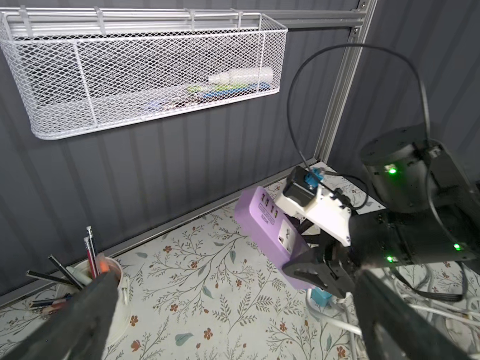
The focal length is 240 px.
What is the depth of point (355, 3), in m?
0.659
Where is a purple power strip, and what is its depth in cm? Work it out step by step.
Position in the image: (261, 219)
Edges: (262, 252), (293, 227)
Size in the image = √((293 - 262)² + (252 - 227)²) = 40 px
Actual size ≈ 5.8 cm
Depth = focal length · actual size / size in the image = 240 · 5.8 / 40 = 34.8 cm
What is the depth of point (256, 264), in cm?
55.6
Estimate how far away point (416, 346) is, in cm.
6.1
